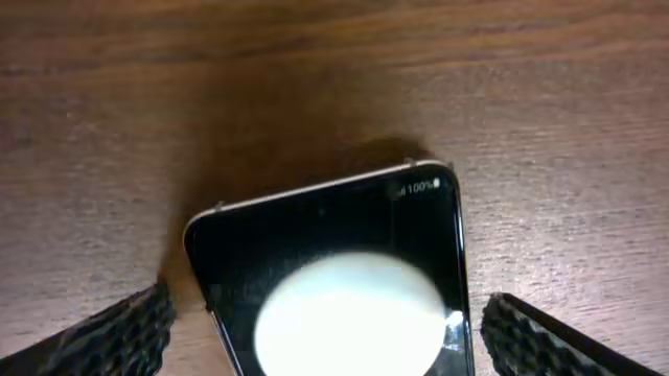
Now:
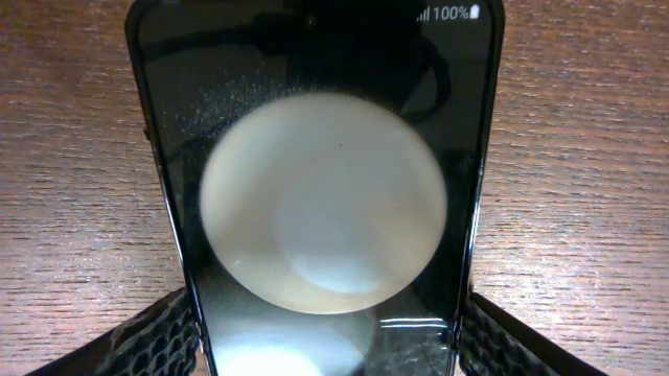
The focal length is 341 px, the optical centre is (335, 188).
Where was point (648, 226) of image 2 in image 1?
[609, 291]
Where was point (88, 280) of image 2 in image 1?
out of view
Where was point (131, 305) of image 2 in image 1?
out of view
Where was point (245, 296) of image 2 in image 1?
out of view
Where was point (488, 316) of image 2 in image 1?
on the gripper
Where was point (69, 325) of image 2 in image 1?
out of view
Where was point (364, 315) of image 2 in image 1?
out of view
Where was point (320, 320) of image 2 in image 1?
out of view
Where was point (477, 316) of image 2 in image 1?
on the gripper
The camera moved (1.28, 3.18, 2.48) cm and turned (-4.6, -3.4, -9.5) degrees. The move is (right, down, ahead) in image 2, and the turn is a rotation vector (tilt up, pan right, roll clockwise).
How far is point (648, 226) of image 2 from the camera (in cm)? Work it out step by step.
Match in image 1: (609, 291)
Lens distortion: small
Corrected for the turn = (609, 291) rotated by (4.6, 3.4, 9.5) degrees = (616, 312)
Shift in y = 312 - 226 = 86 px
Pixels from centre = 312 - 188 = 124 px
Depth = (focal length * move down - pixels from centre * move ahead) / shift = (341 * 3.18 - 124 * 2.48) / 86 = (1084.38 - 307.52) / 86 = 776.86 / 86 = 9.0 cm
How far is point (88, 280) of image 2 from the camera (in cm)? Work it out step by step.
Match in image 1: out of view, so can't triangulate
Depth ≈ 9.5 cm
